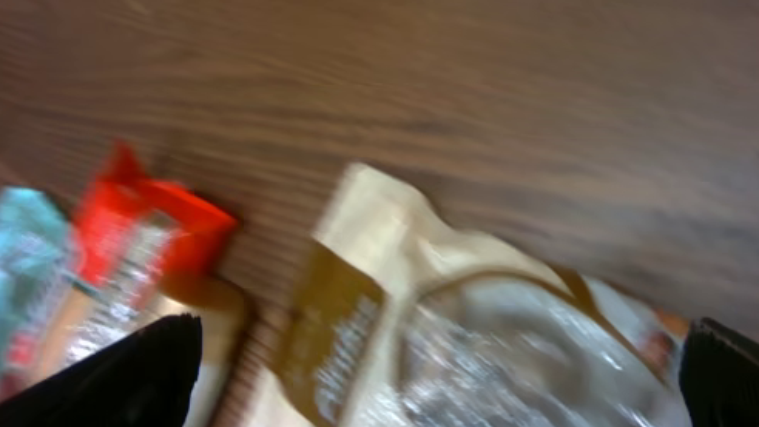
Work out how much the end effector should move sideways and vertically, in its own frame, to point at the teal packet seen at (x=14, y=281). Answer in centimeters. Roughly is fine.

The gripper should go 25 centimeters to the left and 11 centimeters down.

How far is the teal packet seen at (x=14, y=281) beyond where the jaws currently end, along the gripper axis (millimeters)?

163 millimeters.

